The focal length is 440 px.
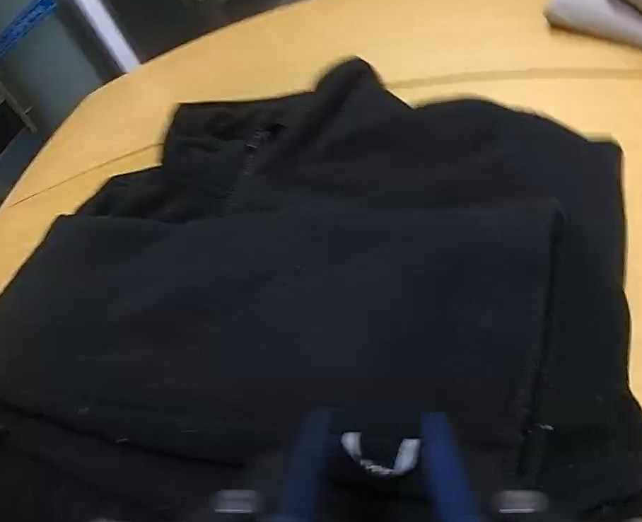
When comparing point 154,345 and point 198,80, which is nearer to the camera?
point 154,345

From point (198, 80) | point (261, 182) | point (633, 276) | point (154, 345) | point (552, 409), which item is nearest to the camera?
point (552, 409)

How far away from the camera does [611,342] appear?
13.9cm

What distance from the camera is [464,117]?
0.844 feet

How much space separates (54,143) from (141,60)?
1794 mm

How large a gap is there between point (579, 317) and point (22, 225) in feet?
2.315

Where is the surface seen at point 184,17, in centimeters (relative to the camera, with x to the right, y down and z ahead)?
(-99.5, -169.7, 255.2)

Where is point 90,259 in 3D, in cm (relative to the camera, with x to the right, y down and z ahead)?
(-19.3, -0.5, 32.3)

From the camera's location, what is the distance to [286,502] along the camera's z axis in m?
0.074

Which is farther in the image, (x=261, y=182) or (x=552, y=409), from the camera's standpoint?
(x=261, y=182)

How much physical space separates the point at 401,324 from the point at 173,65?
72.1 centimetres

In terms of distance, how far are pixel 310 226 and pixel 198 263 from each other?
0.075 meters

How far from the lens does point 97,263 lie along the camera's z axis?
1.037ft

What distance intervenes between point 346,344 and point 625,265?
13.9 centimetres

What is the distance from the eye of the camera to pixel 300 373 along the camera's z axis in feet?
0.592

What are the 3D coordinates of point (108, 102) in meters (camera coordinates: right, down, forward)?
(-0.432, -0.320, 0.749)

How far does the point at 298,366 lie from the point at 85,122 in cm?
80.8

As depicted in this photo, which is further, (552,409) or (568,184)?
(568,184)

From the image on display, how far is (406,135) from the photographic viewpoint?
26.9 centimetres

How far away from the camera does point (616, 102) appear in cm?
24.8

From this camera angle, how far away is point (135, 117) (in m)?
0.589

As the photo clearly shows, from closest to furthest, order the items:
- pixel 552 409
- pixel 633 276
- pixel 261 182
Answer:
pixel 552 409
pixel 633 276
pixel 261 182

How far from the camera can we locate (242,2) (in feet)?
10.424
